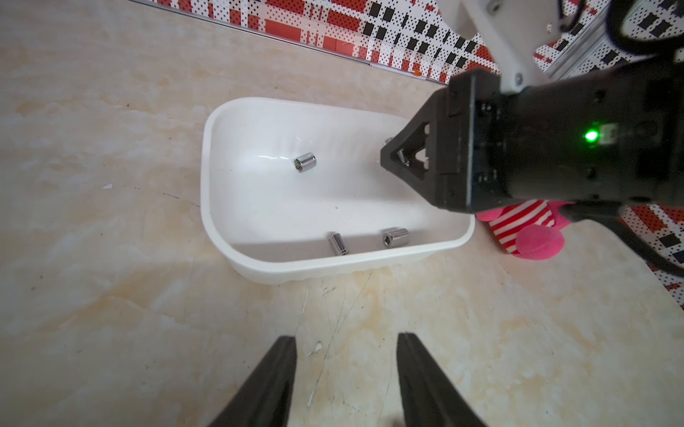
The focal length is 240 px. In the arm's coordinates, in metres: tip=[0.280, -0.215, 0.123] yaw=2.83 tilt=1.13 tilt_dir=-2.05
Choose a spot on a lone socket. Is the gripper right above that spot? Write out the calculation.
Lone socket: pixel (304, 162)
Spot straight below the gripper: (296, 372)
Gap right in the image ~ -0.016 m, after correcting for the viewing angle (in raw pixels, the point is right of the landing spot)
Gap up in the image ~ 0.188 m
Image right, in the arm's axes = (cos(yaw), sin(yaw)) = (cos(2.83), sin(2.83)) = (-0.952, 0.307)
Image up, in the arm's axes = (-sin(yaw), cos(yaw)) = (-0.307, -0.952)
Move = gap right * image right + gap up * image up = -0.016 * (-0.952, 0.307) + 0.188 * (-0.307, -0.952) = (-0.042, -0.184) m
Target = tip + move = (0.280, -0.215) + (-0.042, -0.184) = (0.238, -0.399) m
Length of the move = sqrt((-0.042)**2 + (-0.184)**2) = 0.189 m
Lined up (within 0.02 m)? 0.189 >= 0.02, so no
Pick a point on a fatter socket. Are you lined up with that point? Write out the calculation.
Fatter socket: pixel (395, 237)
Spot straight below the gripper: (296, 372)
Gap right in the image ~ 0.094 m
Gap up in the image ~ 0.120 m
Image right, in the arm's axes = (cos(yaw), sin(yaw)) = (cos(2.83), sin(2.83)) = (-0.952, 0.307)
Image up, in the arm's axes = (-sin(yaw), cos(yaw)) = (-0.307, -0.952)
Move = gap right * image right + gap up * image up = 0.094 * (-0.952, 0.307) + 0.120 * (-0.307, -0.952) = (-0.126, -0.085) m
Target = tip + move = (0.280, -0.215) + (-0.126, -0.085) = (0.154, -0.300) m
Length of the move = sqrt((-0.126)**2 + (-0.085)**2) = 0.152 m
Lined up (within 0.02 m)? 0.152 >= 0.02, so no
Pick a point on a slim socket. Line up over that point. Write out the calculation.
Slim socket: pixel (338, 244)
Spot straight below the gripper: (296, 372)
Gap right in the image ~ 0.029 m
Gap up in the image ~ 0.103 m
Image right, in the arm's axes = (cos(yaw), sin(yaw)) = (cos(2.83), sin(2.83)) = (-0.952, 0.307)
Image up, in the arm's axes = (-sin(yaw), cos(yaw)) = (-0.307, -0.952)
Move = gap right * image right + gap up * image up = 0.029 * (-0.952, 0.307) + 0.103 * (-0.307, -0.952) = (-0.059, -0.089) m
Target = tip + move = (0.280, -0.215) + (-0.059, -0.089) = (0.221, -0.304) m
Length of the move = sqrt((-0.059)**2 + (-0.089)**2) = 0.107 m
Already lined up (within 0.02 m)? 0.107 >= 0.02, so no
